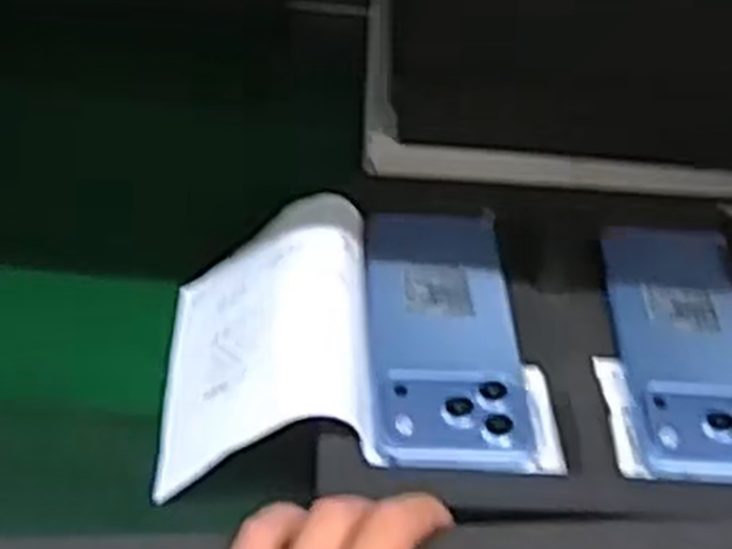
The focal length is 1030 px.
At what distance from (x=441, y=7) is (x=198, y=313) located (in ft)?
0.791

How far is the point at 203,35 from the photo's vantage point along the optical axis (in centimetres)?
78.0

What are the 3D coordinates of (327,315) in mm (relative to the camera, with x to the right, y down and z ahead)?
(-18, 20, 492)

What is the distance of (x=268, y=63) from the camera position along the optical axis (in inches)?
31.45

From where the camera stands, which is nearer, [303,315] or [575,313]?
[303,315]

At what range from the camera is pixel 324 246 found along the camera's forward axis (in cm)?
51.4

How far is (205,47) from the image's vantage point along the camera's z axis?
2.562 feet

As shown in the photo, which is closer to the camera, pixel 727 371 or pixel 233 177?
pixel 727 371

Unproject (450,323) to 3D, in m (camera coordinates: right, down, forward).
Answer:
(0.043, 0.025, 0.524)

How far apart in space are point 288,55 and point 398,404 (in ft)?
1.306

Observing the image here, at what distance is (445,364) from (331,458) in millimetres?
84

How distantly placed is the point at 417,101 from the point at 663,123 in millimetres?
181

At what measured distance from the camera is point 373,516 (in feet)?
1.294

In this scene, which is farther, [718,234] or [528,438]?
[718,234]

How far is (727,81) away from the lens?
2.325 feet

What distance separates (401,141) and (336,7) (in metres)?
0.211

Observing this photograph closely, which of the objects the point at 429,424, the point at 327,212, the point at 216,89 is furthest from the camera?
the point at 216,89

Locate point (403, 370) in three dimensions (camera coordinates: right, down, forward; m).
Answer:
(0.018, 0.046, 0.498)

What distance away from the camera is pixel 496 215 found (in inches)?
23.04

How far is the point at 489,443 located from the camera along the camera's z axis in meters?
0.483

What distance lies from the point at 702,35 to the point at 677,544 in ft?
1.262

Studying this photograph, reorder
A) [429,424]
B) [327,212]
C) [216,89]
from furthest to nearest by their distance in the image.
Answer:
1. [216,89]
2. [327,212]
3. [429,424]

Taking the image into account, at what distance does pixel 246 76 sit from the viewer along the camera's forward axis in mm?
794
